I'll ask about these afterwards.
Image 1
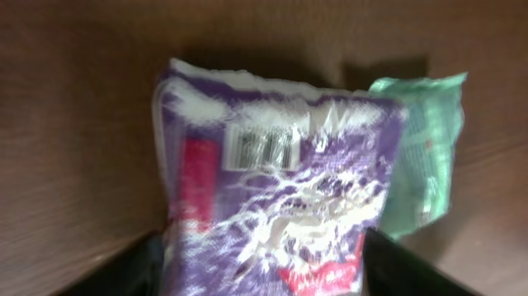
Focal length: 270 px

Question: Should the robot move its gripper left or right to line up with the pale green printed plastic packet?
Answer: right

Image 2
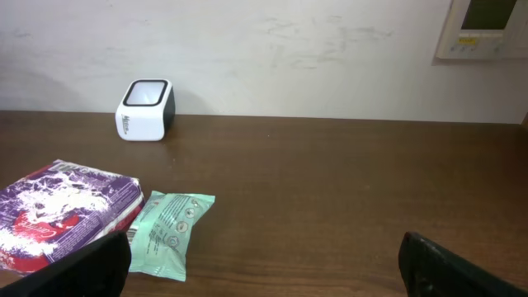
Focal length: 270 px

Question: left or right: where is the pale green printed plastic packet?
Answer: left

